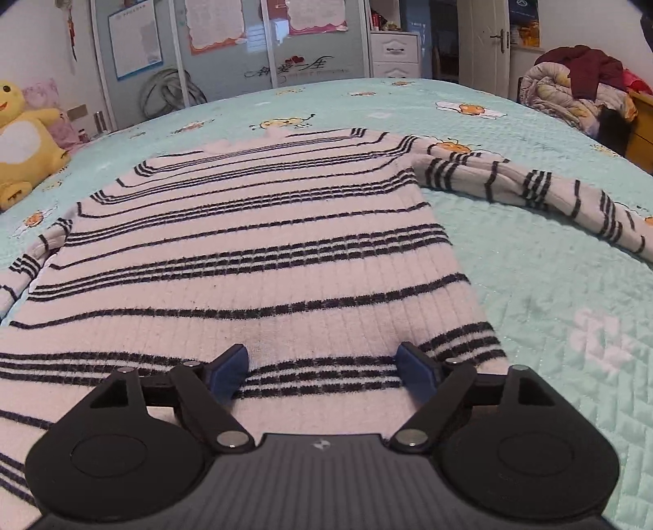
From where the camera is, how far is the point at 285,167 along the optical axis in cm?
31.9

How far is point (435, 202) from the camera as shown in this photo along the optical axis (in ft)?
0.829

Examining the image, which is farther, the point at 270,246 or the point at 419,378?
the point at 270,246

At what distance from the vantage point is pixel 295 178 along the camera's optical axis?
0.958ft

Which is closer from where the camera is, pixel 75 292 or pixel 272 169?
pixel 75 292

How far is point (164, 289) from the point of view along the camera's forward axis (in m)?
0.179

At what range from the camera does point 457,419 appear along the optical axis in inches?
2.71

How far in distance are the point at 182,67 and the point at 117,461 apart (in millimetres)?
2432

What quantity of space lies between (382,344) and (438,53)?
3.449 meters

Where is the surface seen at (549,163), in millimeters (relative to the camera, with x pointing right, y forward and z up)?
(340, 337, 170)

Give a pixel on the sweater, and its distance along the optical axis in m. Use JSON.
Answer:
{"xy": [244, 252], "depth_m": 0.202}

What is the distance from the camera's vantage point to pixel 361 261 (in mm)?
184

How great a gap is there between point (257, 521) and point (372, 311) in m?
0.124

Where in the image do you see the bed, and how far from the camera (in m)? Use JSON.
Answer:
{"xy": [550, 285], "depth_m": 0.163}

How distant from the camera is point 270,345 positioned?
140 millimetres

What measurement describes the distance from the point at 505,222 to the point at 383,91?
800 mm

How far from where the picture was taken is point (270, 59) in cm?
171.5

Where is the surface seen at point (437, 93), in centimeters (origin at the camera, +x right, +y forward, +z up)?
(37.0, 79.0, 58.4)

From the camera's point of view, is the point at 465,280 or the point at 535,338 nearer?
the point at 535,338
